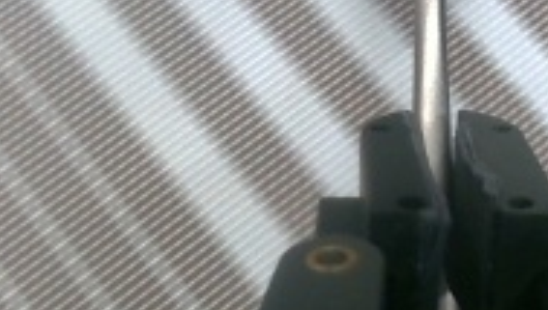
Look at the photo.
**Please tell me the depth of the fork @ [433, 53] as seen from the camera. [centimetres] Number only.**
10.8

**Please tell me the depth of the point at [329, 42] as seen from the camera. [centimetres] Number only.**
13.5

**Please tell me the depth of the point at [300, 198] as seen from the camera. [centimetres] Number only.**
12.7

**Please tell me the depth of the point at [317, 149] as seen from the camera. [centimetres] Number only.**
12.9

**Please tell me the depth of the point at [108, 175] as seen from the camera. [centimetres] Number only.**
13.3

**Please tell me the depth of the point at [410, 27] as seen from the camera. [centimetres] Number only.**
13.4

